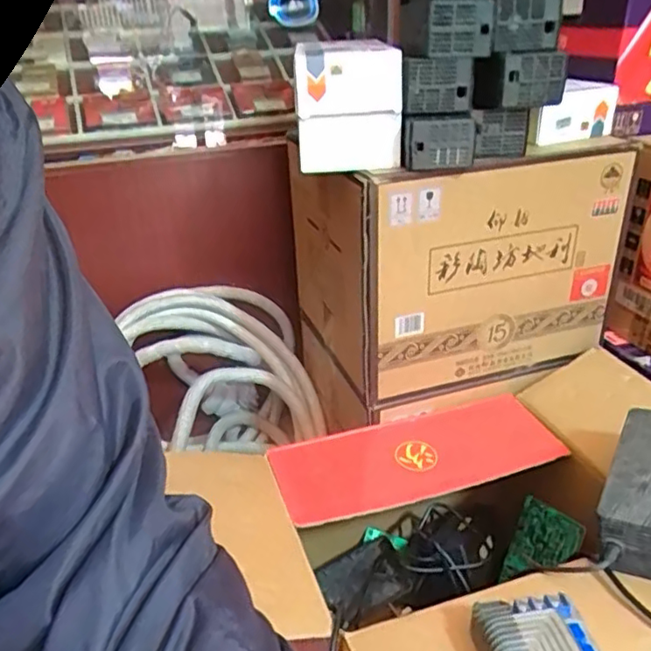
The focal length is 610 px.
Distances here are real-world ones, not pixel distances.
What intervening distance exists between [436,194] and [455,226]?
0.174ft

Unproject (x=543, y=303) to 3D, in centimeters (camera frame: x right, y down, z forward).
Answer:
(30.1, -3.1, 83.5)

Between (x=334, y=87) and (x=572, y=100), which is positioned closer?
(x=334, y=87)

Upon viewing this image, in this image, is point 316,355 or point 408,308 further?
point 316,355

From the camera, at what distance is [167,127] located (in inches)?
38.88

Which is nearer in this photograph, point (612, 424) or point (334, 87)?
point (334, 87)

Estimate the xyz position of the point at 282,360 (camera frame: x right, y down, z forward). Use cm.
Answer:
(-7.8, 6.3, 108.3)

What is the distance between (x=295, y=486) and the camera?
2.403 ft

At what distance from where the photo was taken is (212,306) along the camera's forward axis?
1076mm

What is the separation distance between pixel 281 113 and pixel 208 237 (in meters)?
0.247

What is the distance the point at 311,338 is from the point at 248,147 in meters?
0.335

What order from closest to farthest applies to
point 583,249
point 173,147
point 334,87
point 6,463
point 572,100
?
1. point 6,463
2. point 334,87
3. point 572,100
4. point 583,249
5. point 173,147

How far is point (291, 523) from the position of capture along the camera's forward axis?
27.12 inches

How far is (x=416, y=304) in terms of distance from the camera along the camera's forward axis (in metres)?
0.766

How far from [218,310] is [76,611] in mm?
837

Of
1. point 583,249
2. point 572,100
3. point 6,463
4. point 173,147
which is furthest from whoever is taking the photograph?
point 173,147

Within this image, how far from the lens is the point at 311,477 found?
0.746 metres

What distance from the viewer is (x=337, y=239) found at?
0.806m

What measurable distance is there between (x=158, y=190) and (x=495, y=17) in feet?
2.024

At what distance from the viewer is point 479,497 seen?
0.889 metres

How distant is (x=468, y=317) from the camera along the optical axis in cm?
80.4

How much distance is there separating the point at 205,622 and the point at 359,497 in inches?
18.38

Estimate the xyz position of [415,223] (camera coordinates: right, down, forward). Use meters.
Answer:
(0.105, -0.119, 0.708)
